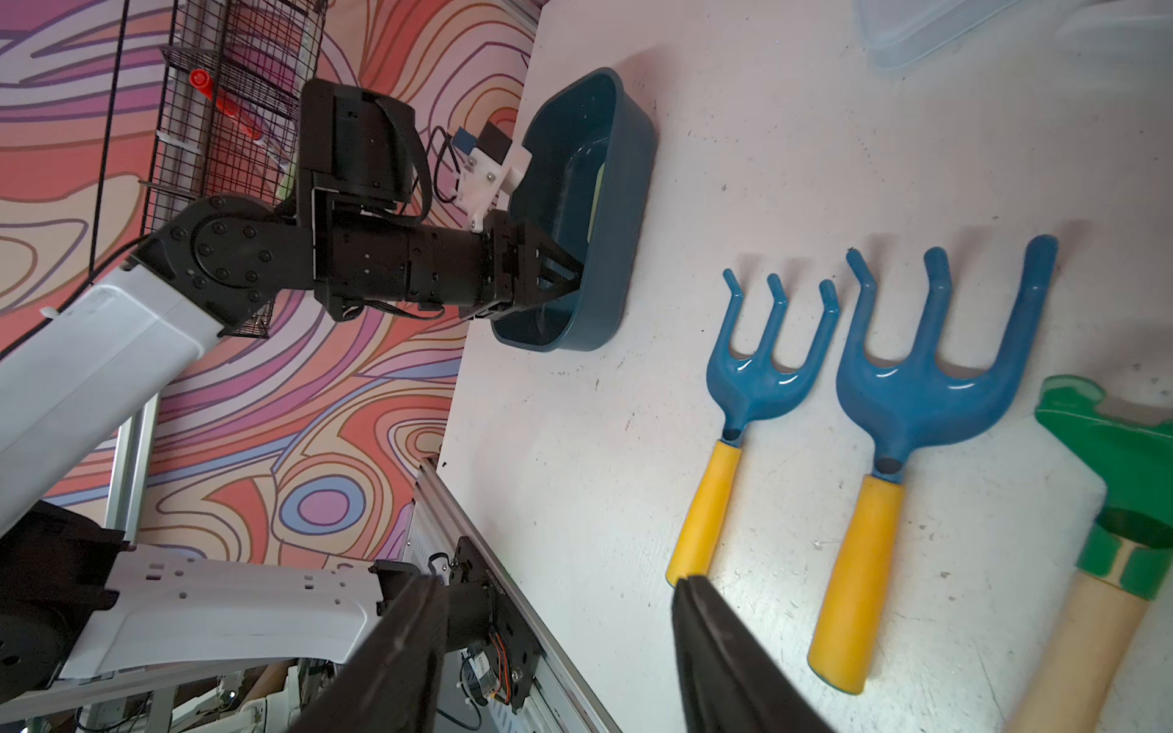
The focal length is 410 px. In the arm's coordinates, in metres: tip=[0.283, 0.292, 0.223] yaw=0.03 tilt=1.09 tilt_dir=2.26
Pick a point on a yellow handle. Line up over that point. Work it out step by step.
Yellow handle: at (857, 589)
Spot straight below the gripper: (853, 553)
Error right in the image ≈ 0.000 m
Error up in the image ≈ -0.016 m
Image right, in the arm's axes = (cos(yaw), sin(yaw)) = (cos(0.03), sin(0.03)) = (1.000, 0.030)
Image up, in the arm's axes = (-sin(yaw), cos(yaw)) = (-0.030, 1.000)
Move = error right × image right + error up × image up = 0.000 × (1.000, 0.030) + (-0.016) × (-0.030, 1.000) = (0.000, -0.016) m
New position = tip + move = (0.283, 0.292) + (0.000, -0.016) = (0.283, 0.276) m
Length of the move = √(0.000² + (-0.016)²) = 0.016 m
Lined up already (within 0.02 m)? 0.016 < 0.02, so yes
